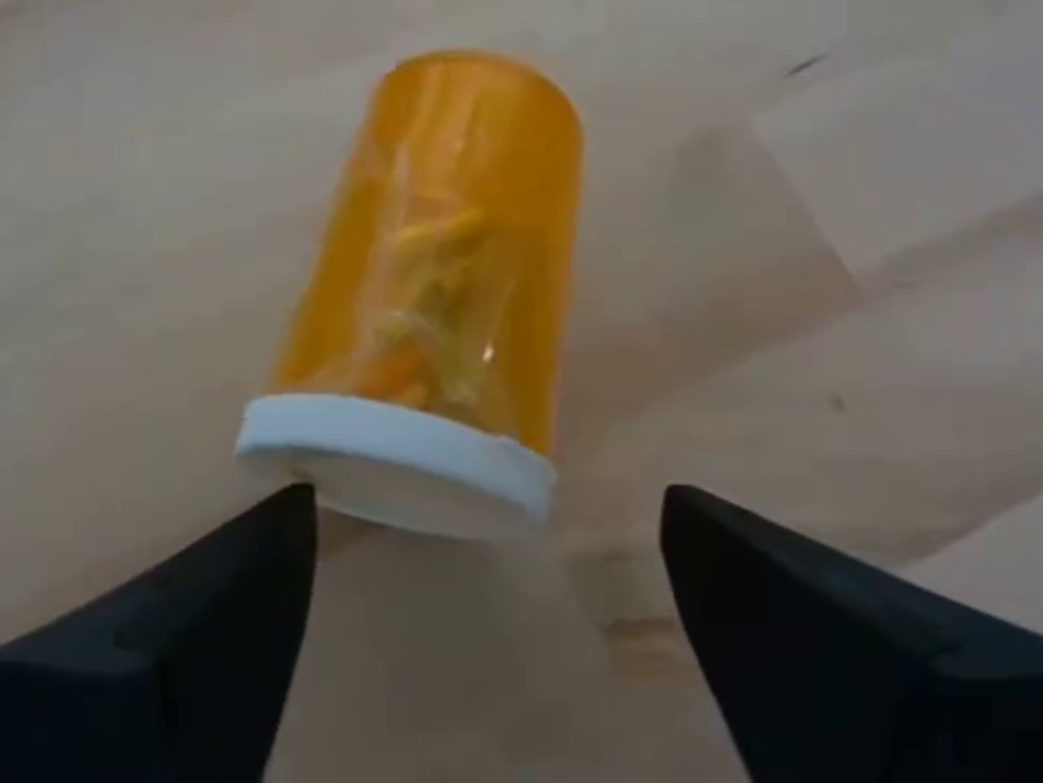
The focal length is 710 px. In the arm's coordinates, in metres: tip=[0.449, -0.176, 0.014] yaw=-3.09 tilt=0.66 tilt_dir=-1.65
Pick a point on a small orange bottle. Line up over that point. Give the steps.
Small orange bottle: at (431, 283)
Where the gripper would land: (500, 520)
Gap right in the picture ≈ -0.013 m
Gap up in the picture ≈ 0.028 m
Picture right, in the arm's axes = (cos(yaw), sin(yaw)) = (cos(-3.09), sin(-3.09)) = (-0.999, -0.052)
Picture up, in the arm's axes = (-sin(yaw), cos(yaw)) = (0.052, -0.999)
Move = gap right × picture right + gap up × picture up = -0.013 × (-0.999, -0.052) + 0.028 × (0.052, -0.999) = (0.014, -0.027) m
Target = tip + move = (0.449, -0.176) + (0.014, -0.027) = (0.463, -0.203) m
Distance to move = √(0.014² + (-0.027)²) = 0.030 m
Lined up already (within 0.02 m)? 0.030 ≥ 0.02, so no
